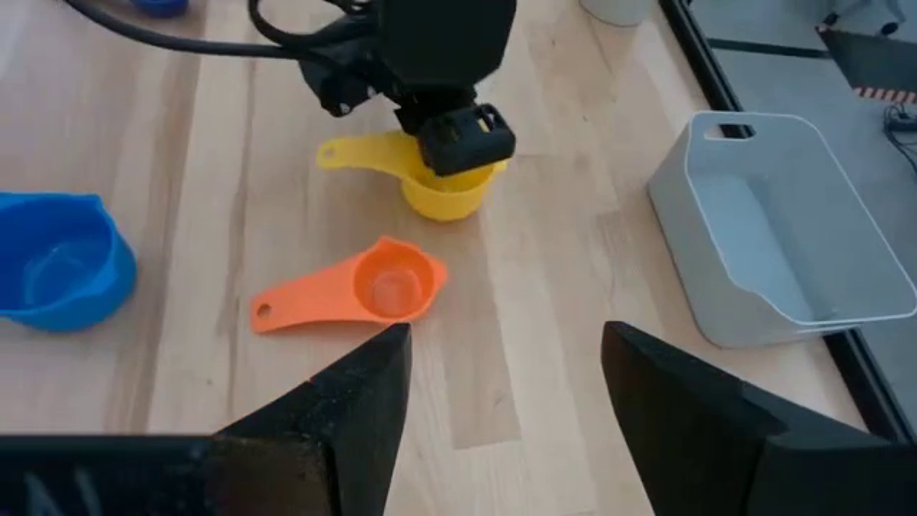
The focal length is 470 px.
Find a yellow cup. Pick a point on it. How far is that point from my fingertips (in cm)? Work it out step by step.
Where the fingertips would meet: pixel (507, 342), depth: about 10.9 cm
Yellow cup: pixel (444, 198), depth: about 34.6 cm
Ahead = object depth - fingertip depth = 34.6 - 10.9 = 23.7 cm
Right of the fingertips: about -2.3 cm
Down from the fingertips: about -6.6 cm
Straight-line distance = sqrt(ahead^2 + right^2 + down^2) = sqrt(23.7^2 + (-2.3)^2 + (-6.6)^2) = 24.7 cm
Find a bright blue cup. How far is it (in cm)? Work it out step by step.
Location: (68, 265)
Edge pixels: (68, 195), (68, 330)
Apparent size = 330 - 195 = 135 px
True size: about 8.4 cm
Depth = focal length * true size / apparent size = 470 * 8.4 / 135 = 29.2 cm
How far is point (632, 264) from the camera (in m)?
0.41
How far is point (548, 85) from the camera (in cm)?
49.2
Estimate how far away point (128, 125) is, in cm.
37.3
